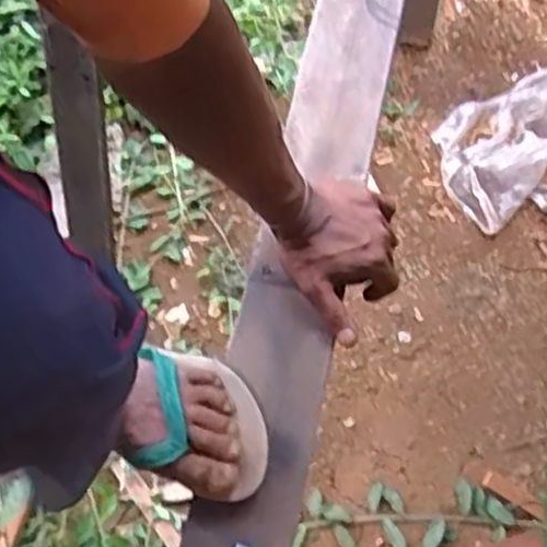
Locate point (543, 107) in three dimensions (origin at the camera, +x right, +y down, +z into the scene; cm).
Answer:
(58.7, -36.0, 173.4)

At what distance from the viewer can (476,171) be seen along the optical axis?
66.02 inches

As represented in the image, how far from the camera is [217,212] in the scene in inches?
66.08

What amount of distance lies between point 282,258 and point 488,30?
4.486 ft

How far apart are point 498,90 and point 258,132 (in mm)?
1339

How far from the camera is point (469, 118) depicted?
5.704ft

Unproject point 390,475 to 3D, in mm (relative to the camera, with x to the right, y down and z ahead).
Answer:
(219, 379, 1494)

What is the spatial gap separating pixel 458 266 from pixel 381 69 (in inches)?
34.57

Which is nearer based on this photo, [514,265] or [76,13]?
[76,13]

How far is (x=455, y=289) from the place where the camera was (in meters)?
1.622

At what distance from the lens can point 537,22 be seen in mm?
1915

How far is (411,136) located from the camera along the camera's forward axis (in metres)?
1.741

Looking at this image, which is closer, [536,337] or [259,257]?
[259,257]

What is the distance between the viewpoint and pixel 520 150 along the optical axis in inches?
66.09

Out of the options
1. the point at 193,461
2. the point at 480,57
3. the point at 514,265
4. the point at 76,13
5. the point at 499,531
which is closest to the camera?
the point at 76,13

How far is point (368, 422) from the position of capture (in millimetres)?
1528

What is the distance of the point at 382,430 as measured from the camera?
152.0cm

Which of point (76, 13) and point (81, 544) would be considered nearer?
point (76, 13)

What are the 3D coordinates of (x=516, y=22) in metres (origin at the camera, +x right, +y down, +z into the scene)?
(0.578, -0.596, 1.901)

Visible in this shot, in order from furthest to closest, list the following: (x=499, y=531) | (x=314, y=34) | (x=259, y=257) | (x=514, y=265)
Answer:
(x=514, y=265), (x=499, y=531), (x=314, y=34), (x=259, y=257)

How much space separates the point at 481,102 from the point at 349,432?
0.780 meters

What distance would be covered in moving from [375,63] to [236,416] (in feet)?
1.277

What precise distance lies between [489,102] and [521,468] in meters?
0.789
